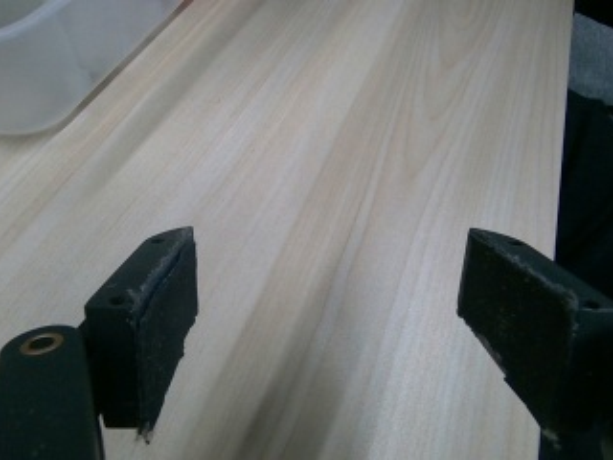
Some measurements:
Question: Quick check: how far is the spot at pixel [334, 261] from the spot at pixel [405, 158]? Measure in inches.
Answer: approx. 2.4 in

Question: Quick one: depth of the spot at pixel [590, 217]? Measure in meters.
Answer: approx. 0.284 m

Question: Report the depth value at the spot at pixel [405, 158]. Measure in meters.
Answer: approx. 0.184 m

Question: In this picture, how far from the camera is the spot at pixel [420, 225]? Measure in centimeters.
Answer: approx. 17.0 cm

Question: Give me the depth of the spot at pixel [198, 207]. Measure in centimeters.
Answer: approx. 15.6 cm

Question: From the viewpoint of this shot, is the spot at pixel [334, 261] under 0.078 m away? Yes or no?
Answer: no

